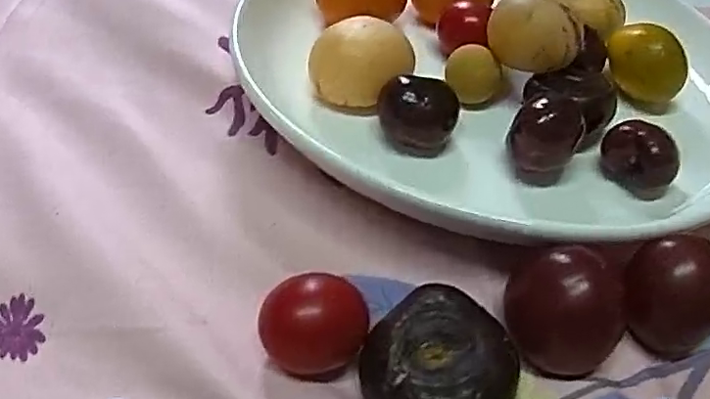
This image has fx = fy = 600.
<question>Going by the photo, to move the dark wrinkled fruit at pixel 439,365 to where the small red tomato at pixel 313,323 is, would you go right or left?</question>
<answer>left</answer>
<question>Is the small red tomato at pixel 313,323 wider than 69 millimeters in width?</question>
<answer>no</answer>
